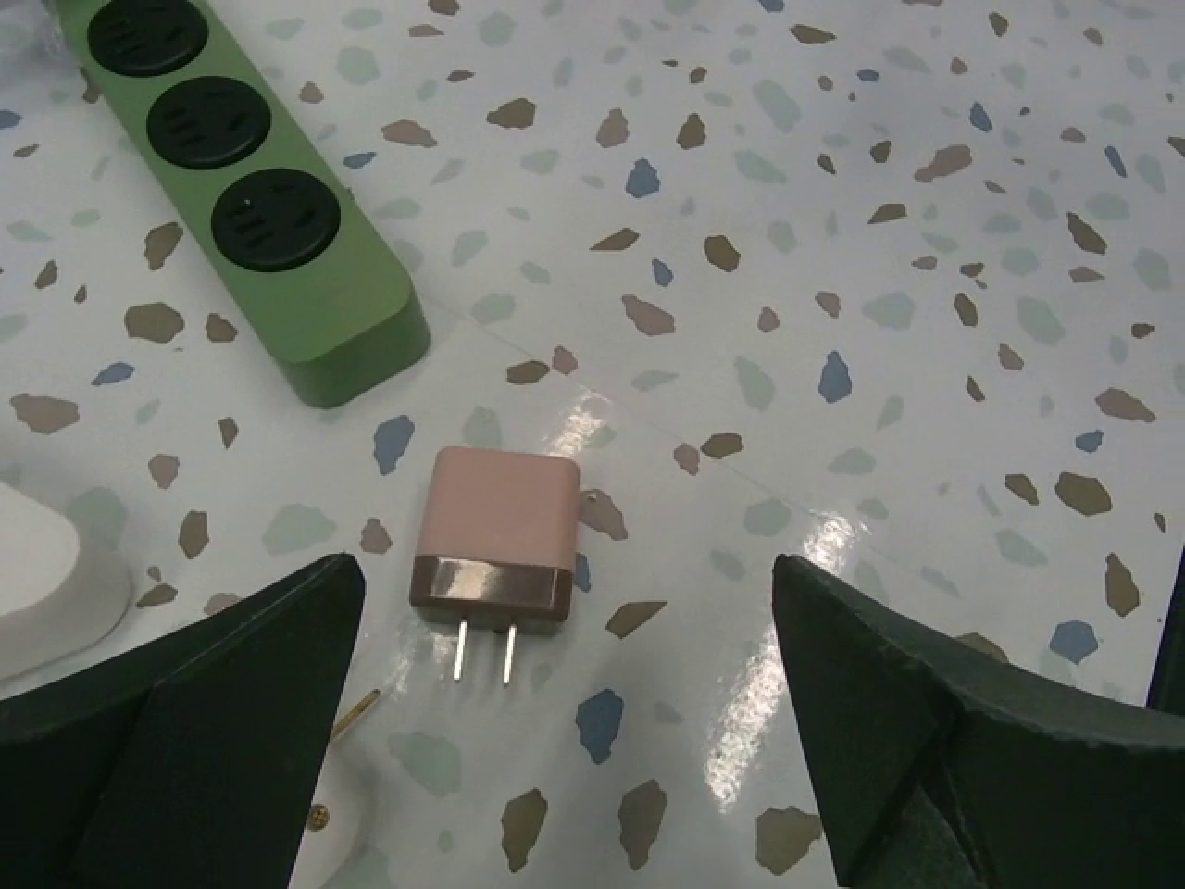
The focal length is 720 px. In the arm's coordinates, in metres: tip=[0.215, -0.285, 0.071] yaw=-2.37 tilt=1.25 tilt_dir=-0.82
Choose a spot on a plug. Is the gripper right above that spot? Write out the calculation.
Plug: pixel (495, 554)
Where the gripper would land: (563, 606)
Error right in the picture ≈ -0.018 m
Error up in the picture ≈ 0.013 m
Picture right, in the arm's axes = (cos(yaw), sin(yaw)) = (cos(-2.37), sin(-2.37)) = (-0.717, -0.697)
Picture up, in the arm's axes = (-sin(yaw), cos(yaw)) = (0.697, -0.717)
Move = error right · picture right + error up · picture up = -0.018 · (-0.717, -0.697) + 0.013 · (0.697, -0.717) = (0.022, 0.003) m
Target = tip + move = (0.215, -0.285) + (0.022, 0.003) = (0.237, -0.282) m
Distance to move = √(0.022² + 0.003²) = 0.022 m
Lined up (within 0.02 m)? 0.022 ≥ 0.02, so no
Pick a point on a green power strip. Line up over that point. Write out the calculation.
Green power strip: pixel (330, 306)
Where the gripper would land: (563, 606)
Error right in the picture ≈ -0.068 m
Error up in the picture ≈ 0.083 m
Picture right, in the arm's axes = (cos(yaw), sin(yaw)) = (cos(-2.37), sin(-2.37)) = (-0.717, -0.697)
Picture up, in the arm's axes = (-sin(yaw), cos(yaw)) = (0.697, -0.717)
Move = error right · picture right + error up · picture up = -0.068 · (-0.717, -0.697) + 0.083 · (0.697, -0.717) = (0.107, -0.012) m
Target = tip + move = (0.215, -0.285) + (0.107, -0.012) = (0.322, -0.297) m
Distance to move = √(0.107² + (-0.012)²) = 0.108 m
Lined up before the move (within 0.02 m)? 0.108 ≥ 0.02, so no
